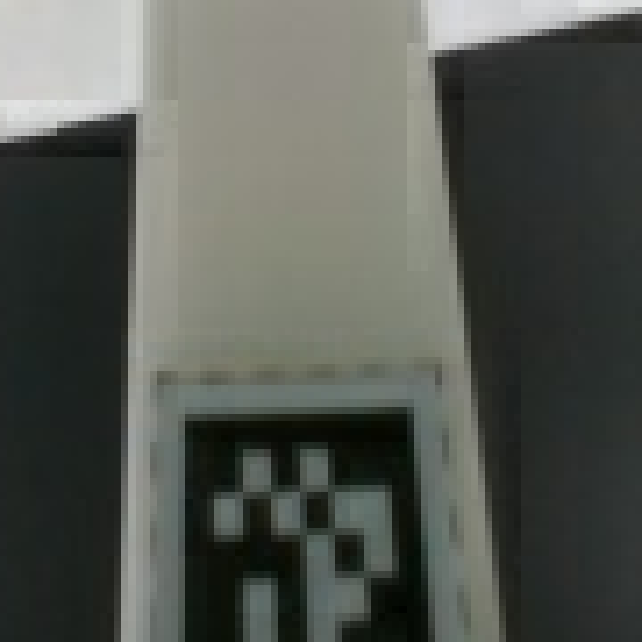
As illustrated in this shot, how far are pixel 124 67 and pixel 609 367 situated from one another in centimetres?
14.1

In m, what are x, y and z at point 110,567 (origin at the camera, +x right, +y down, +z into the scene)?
(-0.054, 0.036, 0.288)

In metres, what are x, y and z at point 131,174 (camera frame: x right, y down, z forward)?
(-0.041, -0.018, 0.244)

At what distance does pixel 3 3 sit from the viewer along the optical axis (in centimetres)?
19.4

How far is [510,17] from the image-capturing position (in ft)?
0.686

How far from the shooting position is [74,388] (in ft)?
0.867

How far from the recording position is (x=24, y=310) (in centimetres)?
25.3

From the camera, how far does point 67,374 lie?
0.262 metres

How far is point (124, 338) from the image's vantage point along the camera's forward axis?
0.261 m

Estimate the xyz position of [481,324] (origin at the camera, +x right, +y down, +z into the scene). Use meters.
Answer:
(0.039, 0.000, 0.275)

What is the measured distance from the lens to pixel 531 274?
0.889 feet

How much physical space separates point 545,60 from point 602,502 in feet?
0.276

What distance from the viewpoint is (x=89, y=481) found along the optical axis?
0.276m

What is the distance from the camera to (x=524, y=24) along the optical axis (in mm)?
210
